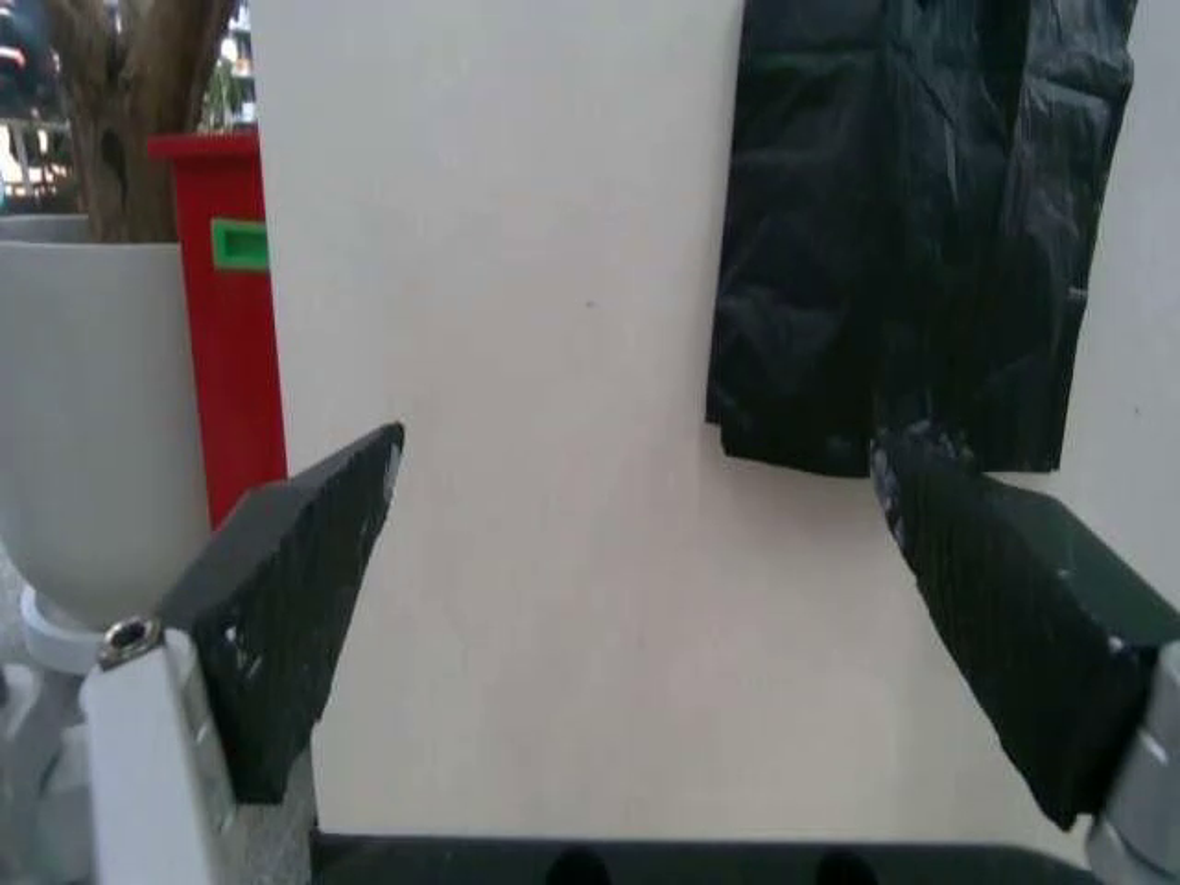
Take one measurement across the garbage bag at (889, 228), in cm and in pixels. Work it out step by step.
Real span ≈ 28.4 cm
Edge pixels: (726, 212), (1092, 248)
Apparent span = sqrt((1092 - 726)^2 + (248 - 212)^2) = 368 px
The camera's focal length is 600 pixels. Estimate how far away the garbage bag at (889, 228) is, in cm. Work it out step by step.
Distance from the camera = focal length * real span / apparent span = 600 * 28.4 / 368 = 46.3 cm
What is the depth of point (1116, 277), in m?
0.49
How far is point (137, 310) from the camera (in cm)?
70.4
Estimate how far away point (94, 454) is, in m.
0.73
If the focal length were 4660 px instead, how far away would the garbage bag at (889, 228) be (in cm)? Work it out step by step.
Distance from the camera = focal length * real span / apparent span = 4660 * 28.4 / 368 = 359.6 cm
